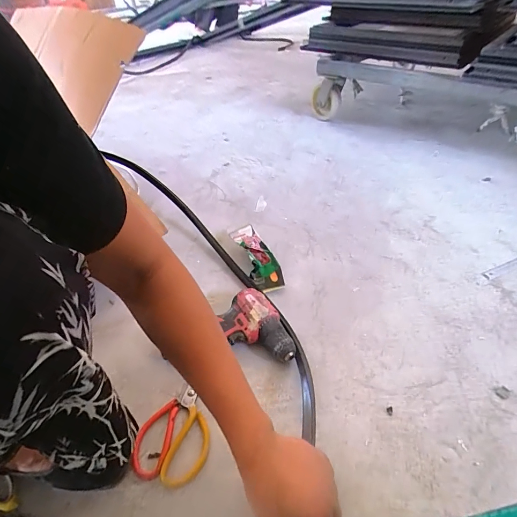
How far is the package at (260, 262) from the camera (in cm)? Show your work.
Edge pixels: (244, 226), (274, 290)
True size ~ 14.9 cm
Size in pixels = sqrt((274 - 244)**2 + (290 - 226)**2) = 71 px
Focal length ~ 330 px
Distance = focal length * true size / size in pixels = 330 * 14.9 / 71 = 69.3 cm
